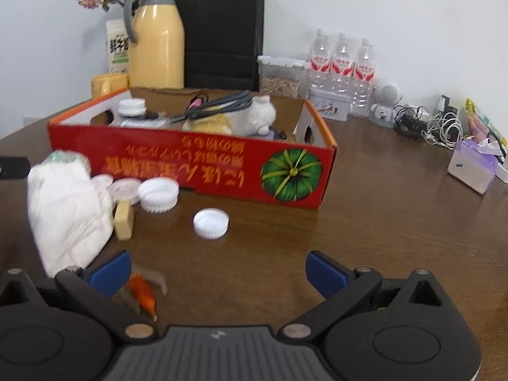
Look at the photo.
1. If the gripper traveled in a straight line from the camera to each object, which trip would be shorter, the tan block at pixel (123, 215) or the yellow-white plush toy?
The tan block
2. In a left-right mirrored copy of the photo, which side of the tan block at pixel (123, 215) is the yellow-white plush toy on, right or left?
Left
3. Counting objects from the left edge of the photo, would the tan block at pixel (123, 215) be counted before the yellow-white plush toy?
Yes
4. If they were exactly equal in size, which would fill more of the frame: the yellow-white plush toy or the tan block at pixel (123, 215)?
The tan block
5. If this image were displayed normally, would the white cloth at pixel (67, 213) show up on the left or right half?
Left
